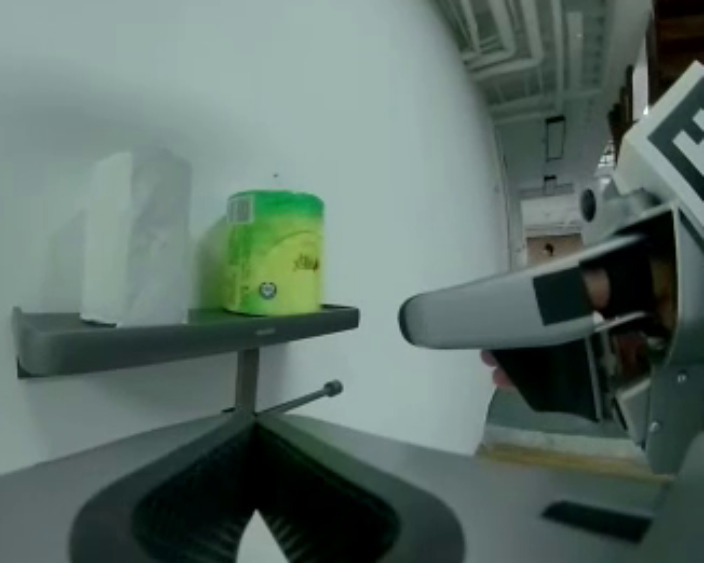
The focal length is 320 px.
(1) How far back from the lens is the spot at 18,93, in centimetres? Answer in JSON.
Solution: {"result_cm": 12.7}
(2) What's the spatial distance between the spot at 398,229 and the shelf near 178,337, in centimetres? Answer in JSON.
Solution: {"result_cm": 57.1}
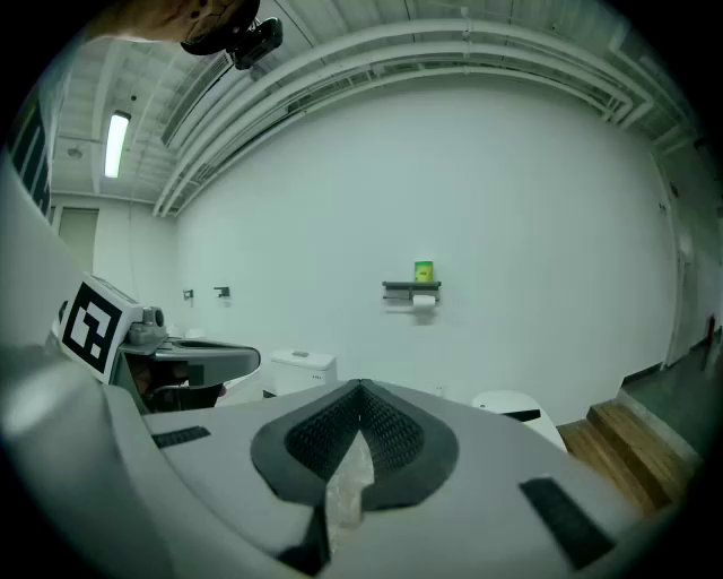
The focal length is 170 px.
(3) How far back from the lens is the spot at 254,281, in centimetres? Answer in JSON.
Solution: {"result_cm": 134.1}
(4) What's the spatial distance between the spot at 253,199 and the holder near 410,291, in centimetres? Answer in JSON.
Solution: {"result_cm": 156.6}
